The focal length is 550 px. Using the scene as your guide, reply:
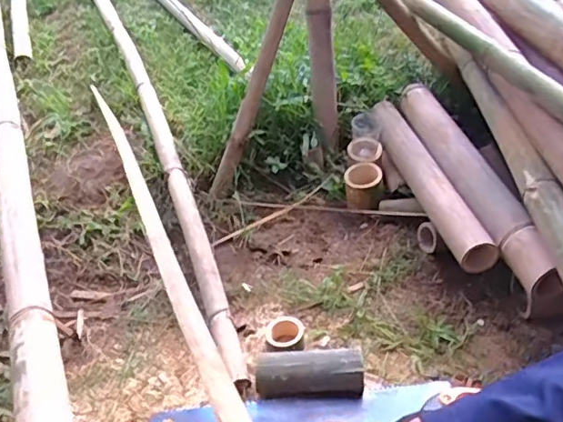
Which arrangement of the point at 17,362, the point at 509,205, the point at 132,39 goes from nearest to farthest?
1. the point at 17,362
2. the point at 509,205
3. the point at 132,39

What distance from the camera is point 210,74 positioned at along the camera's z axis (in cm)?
150.2

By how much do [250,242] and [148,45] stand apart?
899mm

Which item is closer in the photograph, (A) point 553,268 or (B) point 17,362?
(B) point 17,362

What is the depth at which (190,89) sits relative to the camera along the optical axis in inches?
58.19

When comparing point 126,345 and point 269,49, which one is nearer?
point 126,345

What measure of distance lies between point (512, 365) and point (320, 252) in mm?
421

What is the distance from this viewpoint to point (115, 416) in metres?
0.860

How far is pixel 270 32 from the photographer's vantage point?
1.142 m

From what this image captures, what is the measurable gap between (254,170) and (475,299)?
23.01 inches

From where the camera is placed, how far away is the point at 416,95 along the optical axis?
4.208 ft

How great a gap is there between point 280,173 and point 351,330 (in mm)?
488

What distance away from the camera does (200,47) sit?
1.649 metres

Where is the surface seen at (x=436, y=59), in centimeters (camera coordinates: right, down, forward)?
(36.7, -35.9, 129.8)

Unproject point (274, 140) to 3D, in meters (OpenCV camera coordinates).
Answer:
(-0.016, -0.165, 1.296)

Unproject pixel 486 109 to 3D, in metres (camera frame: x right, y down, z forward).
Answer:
(0.418, -0.207, 1.114)

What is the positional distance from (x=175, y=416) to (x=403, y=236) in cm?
57.0

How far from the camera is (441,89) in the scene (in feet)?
4.293

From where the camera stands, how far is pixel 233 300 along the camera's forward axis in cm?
102.8

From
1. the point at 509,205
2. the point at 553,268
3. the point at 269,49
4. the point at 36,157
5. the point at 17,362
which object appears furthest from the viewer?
the point at 36,157

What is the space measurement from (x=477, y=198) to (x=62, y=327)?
79.4 centimetres

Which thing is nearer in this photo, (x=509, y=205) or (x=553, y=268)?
(x=553, y=268)

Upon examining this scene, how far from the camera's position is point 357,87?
1.369m
